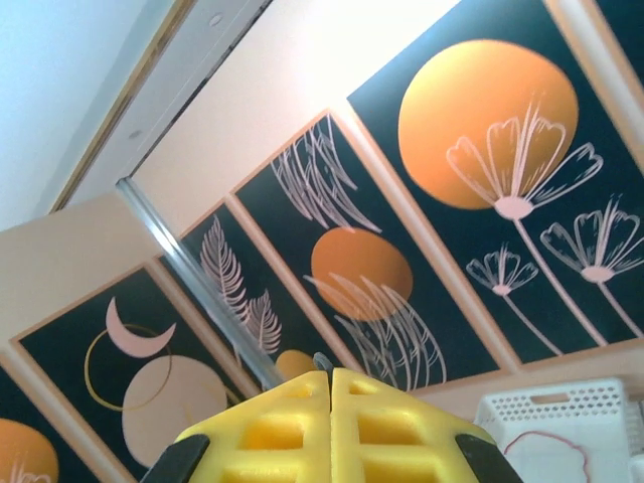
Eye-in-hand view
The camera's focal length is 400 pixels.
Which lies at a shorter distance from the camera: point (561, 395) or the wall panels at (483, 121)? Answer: the wall panels at (483, 121)
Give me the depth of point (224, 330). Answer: 1082mm
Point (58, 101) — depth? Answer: 2308mm
